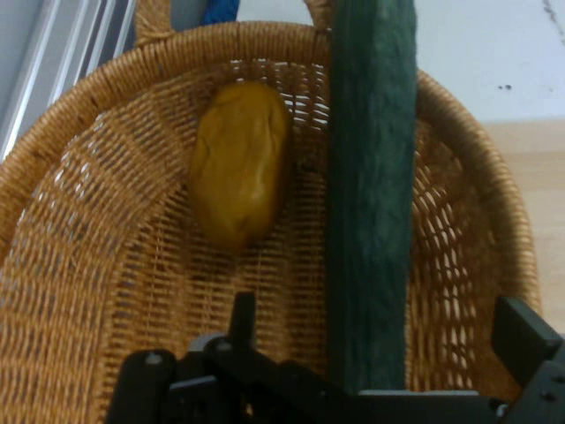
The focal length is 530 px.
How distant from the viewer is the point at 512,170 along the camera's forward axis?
1.032 feet

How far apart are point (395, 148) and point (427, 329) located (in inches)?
4.22

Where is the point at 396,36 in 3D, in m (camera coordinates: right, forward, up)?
(0.046, 0.218, 0.071)

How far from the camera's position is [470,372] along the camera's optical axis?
249mm

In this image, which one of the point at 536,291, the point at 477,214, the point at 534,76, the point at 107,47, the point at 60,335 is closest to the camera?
the point at 536,291

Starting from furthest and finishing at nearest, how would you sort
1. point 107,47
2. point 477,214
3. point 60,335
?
point 107,47 > point 60,335 > point 477,214

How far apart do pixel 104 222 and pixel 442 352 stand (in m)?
0.20

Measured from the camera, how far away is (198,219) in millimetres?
281

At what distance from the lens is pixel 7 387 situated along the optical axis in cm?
27.4

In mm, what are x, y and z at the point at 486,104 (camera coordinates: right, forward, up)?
(129, 342, 68)

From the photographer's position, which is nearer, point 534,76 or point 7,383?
point 7,383

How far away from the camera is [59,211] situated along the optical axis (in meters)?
0.30

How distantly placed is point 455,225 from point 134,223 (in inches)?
7.35

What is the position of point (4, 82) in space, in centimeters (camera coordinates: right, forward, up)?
(-23.6, 45.7, 10.9)

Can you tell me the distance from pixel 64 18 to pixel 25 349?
321 millimetres

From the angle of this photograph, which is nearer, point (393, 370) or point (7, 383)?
point (393, 370)

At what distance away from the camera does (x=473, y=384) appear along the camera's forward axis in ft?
0.81

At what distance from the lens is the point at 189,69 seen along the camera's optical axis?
295 mm

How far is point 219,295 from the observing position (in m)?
0.31

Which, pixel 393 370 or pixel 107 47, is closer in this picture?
pixel 393 370

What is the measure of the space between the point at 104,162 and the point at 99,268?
6.3 cm

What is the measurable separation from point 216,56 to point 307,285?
137mm

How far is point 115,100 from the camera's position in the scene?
295 mm
